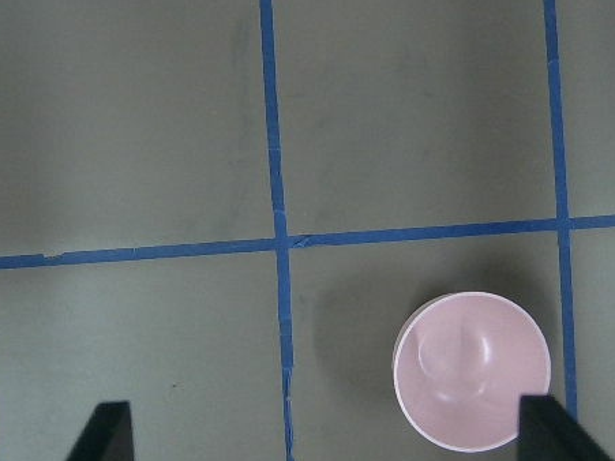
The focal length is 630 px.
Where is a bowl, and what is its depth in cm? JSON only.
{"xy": [469, 353], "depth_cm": 52.0}
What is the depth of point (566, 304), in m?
0.529
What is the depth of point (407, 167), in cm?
51.9
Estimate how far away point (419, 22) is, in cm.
51.8
